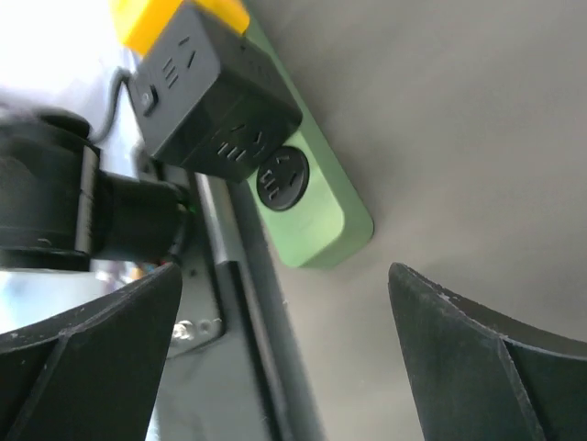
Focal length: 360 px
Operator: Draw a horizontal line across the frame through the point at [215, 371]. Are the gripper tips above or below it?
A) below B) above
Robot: B) above
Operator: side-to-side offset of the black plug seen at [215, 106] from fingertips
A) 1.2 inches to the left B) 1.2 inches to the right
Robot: A) 1.2 inches to the left
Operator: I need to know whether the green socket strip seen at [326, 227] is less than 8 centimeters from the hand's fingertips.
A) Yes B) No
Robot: A) Yes
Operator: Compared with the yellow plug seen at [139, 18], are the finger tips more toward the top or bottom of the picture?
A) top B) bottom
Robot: B) bottom
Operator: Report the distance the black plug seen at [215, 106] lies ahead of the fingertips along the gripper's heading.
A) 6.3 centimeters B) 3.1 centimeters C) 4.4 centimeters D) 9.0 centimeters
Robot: A) 6.3 centimeters
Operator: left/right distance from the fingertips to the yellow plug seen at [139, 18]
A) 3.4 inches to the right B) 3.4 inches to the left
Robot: B) 3.4 inches to the left
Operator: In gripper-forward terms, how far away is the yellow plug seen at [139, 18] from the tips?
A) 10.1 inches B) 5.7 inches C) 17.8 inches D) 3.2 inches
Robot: B) 5.7 inches
